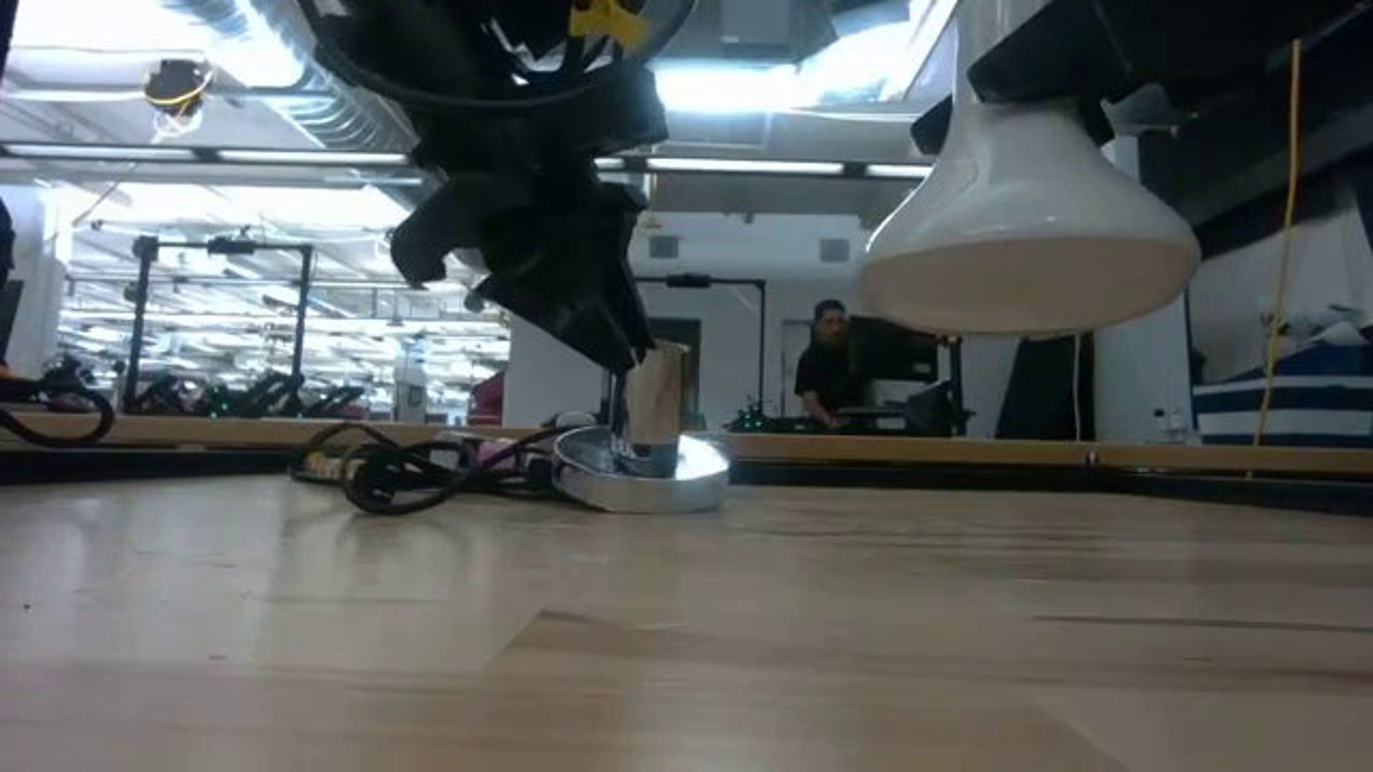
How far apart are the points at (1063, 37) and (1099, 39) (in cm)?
0.9
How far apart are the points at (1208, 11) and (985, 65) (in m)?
0.057
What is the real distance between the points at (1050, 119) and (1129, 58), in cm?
5.7
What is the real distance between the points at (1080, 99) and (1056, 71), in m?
0.070
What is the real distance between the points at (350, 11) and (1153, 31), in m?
0.346
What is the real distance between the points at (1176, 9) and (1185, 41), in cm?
1.3
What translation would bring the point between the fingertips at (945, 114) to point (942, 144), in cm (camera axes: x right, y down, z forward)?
0.6, 0.3, 1.8
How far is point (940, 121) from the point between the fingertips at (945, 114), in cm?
2.0
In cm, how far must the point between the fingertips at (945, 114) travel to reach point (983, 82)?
2.2
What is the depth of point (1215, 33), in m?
0.185
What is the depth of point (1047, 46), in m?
0.193
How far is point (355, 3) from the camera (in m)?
0.342
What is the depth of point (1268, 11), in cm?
17.9
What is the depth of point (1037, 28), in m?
0.193
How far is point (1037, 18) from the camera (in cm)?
19.2
